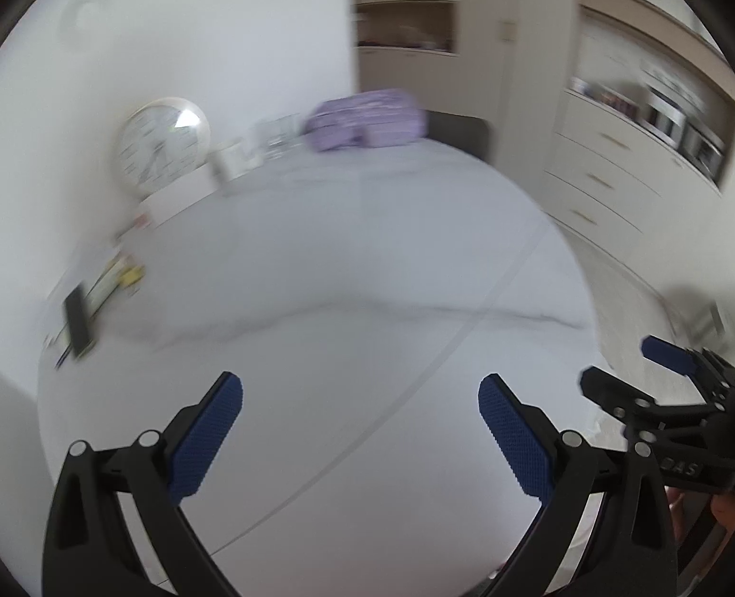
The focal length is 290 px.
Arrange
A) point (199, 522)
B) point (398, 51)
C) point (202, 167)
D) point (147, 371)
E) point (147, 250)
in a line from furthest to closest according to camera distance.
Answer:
point (398, 51)
point (202, 167)
point (147, 250)
point (147, 371)
point (199, 522)

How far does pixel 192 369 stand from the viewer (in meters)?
0.356

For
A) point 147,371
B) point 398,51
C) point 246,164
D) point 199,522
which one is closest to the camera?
point 199,522

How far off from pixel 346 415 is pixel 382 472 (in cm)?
8.1

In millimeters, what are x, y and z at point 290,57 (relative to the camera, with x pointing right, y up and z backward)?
(-231, 751, -659)

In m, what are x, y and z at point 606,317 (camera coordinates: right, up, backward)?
(1.362, -0.106, -1.256)

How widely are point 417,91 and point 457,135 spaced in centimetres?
155.6

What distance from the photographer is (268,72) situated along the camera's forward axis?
64.4 centimetres

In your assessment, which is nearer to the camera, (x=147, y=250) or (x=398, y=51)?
(x=147, y=250)

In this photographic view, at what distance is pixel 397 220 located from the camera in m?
0.543

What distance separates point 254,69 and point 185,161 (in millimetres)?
342

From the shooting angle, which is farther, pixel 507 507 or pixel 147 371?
pixel 147 371

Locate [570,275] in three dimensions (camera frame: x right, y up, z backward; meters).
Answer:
(0.377, 0.043, -0.449)

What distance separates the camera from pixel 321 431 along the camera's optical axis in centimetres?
31.1

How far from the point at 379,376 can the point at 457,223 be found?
0.341 m

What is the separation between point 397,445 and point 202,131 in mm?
798

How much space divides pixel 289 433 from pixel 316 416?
0.128 ft

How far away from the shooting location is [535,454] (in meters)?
0.067

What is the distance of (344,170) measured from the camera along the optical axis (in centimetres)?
67.7

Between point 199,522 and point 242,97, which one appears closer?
point 199,522

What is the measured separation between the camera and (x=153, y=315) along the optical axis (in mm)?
416

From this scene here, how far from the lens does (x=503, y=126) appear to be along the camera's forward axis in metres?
1.594

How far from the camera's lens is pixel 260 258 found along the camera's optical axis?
490 millimetres
